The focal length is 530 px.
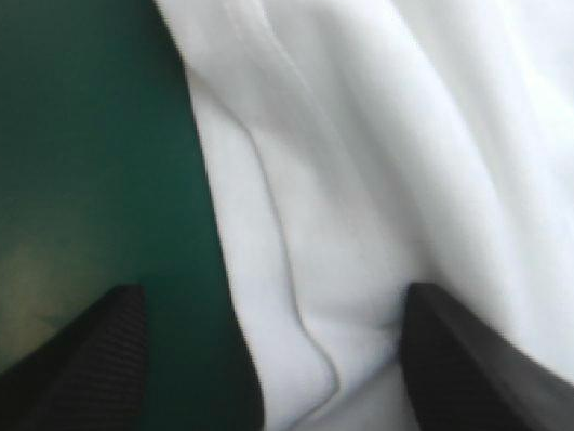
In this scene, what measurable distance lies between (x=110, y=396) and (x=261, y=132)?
60 millimetres

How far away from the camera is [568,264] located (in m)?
0.119

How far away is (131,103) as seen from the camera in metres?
0.121

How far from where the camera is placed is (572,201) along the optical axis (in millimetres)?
123

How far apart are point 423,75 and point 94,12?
0.247ft

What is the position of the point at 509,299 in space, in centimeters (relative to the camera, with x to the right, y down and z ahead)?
(4.5, 1.7, 11.1)

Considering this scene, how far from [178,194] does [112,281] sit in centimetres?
2.5

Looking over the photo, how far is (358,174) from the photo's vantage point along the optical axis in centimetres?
11.5

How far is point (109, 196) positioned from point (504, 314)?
8.9 centimetres

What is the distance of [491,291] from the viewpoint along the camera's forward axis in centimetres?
11.1

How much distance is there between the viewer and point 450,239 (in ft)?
0.363

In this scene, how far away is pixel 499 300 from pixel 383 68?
0.053m

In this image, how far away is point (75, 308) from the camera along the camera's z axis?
123 mm

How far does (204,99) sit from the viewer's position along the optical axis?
0.397 ft

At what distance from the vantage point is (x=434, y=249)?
11.3 centimetres

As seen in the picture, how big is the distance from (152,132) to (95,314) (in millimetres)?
43

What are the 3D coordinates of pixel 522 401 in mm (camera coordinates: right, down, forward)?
(32, 25, 76)

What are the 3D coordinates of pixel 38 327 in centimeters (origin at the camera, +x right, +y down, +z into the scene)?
(-5.6, 2.5, 12.2)
